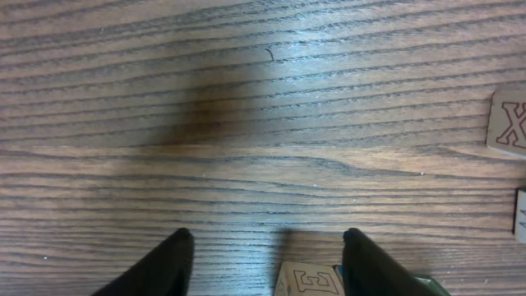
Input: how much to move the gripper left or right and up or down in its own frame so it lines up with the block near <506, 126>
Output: 11.8 cm to the right, then 2.6 cm up
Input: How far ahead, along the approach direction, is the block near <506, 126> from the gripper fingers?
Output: 4.9 cm
